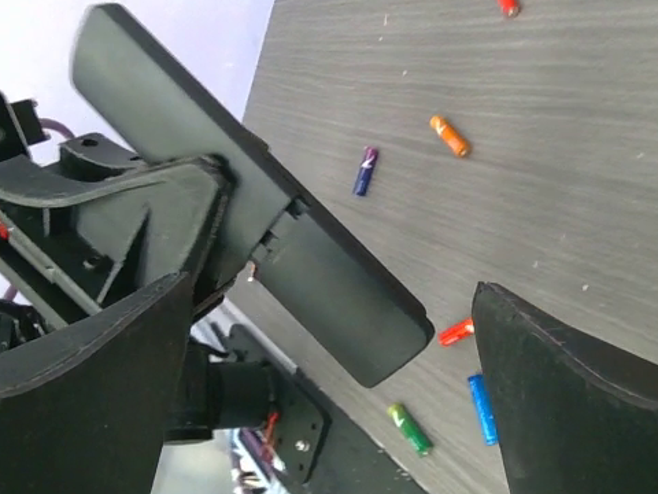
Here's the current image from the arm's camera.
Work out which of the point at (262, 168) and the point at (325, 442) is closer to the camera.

The point at (262, 168)

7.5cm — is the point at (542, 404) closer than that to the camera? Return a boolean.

False

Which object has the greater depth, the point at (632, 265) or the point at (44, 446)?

The point at (632, 265)

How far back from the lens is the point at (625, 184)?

28.8cm

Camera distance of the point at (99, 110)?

18.9cm

